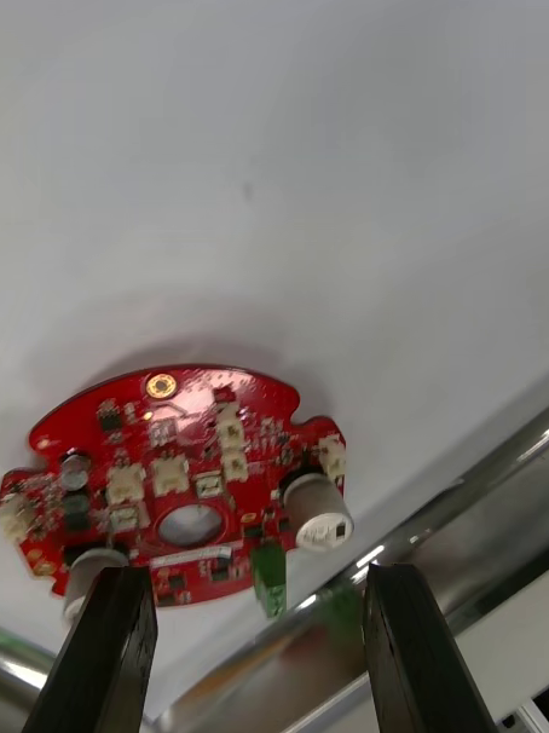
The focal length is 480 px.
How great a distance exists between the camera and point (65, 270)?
0.110m

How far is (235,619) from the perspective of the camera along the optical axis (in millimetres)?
163

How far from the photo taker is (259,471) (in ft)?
0.424

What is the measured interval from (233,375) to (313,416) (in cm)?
2.7

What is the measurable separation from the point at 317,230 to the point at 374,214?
0.61 inches

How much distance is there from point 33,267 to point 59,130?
0.031 meters

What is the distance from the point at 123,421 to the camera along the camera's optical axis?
0.112 meters

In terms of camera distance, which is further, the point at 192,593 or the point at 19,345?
the point at 192,593

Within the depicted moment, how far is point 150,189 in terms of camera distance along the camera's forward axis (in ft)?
0.351

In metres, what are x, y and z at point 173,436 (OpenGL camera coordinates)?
(-0.025, -0.017, -0.117)

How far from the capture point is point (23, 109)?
96mm

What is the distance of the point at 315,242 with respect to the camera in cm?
12.0

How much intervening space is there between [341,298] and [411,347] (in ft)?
0.089

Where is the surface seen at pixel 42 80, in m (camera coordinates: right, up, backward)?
(-0.048, 0.059, -0.095)

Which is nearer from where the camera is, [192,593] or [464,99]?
[464,99]

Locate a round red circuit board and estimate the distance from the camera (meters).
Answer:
(166, 489), 0.117 meters

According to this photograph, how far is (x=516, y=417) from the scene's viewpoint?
0.155 m

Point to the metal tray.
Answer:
(469, 514)
